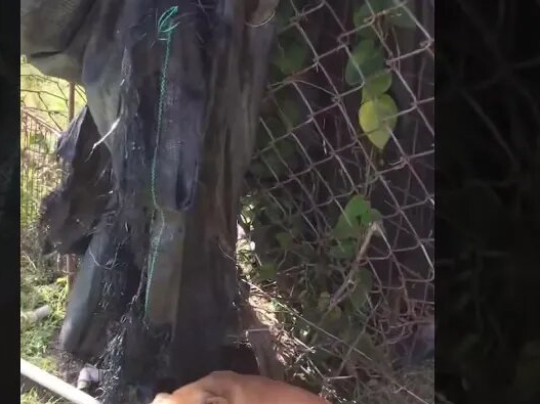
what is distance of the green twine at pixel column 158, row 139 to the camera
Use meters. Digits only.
1.78
